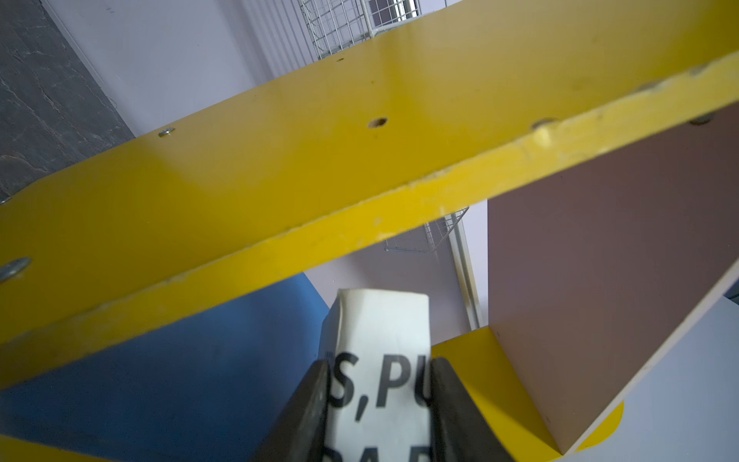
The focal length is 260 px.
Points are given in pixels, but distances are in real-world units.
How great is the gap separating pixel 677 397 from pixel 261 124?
782 millimetres

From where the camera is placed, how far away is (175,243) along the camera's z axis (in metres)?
0.07

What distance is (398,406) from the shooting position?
0.08 m

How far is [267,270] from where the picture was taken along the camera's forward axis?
2.45 inches

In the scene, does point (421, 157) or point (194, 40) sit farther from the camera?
point (194, 40)

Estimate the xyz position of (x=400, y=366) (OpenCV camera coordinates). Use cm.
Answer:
(0.8, 4.1, 8.1)

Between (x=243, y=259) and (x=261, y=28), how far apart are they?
0.40 m

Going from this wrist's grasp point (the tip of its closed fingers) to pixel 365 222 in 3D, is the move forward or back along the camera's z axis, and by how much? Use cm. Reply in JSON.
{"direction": "back", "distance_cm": 3.4}

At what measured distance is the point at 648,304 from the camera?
6.10 inches

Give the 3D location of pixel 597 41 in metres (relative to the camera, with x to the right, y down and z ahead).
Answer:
(0.067, -0.052, 0.078)

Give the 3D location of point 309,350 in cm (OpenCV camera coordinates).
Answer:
(-6.9, 12.4, 27.7)

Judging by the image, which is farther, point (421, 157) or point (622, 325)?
point (622, 325)

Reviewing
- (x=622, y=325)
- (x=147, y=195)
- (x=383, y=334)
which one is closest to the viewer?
(x=383, y=334)

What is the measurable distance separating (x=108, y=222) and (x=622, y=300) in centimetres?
28.0

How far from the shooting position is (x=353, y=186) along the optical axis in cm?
6.2

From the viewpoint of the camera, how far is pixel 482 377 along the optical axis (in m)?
0.46

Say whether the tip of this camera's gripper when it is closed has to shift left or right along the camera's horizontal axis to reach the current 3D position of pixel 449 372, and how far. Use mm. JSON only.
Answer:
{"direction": "right", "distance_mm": 25}

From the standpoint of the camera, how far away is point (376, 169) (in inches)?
2.55

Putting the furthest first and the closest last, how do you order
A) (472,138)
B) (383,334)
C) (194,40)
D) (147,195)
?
(194,40), (147,195), (383,334), (472,138)

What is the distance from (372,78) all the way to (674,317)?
20.4 cm

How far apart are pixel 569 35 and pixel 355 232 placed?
9.8 cm

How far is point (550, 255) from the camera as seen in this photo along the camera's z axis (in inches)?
9.30

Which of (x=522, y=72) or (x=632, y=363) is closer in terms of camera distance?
(x=522, y=72)

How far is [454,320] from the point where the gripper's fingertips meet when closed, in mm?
569

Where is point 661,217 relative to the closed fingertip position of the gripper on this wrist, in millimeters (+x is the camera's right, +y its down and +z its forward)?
(148, -55, 38)

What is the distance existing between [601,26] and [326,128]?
0.10m

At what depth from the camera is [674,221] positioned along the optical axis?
0.416 ft
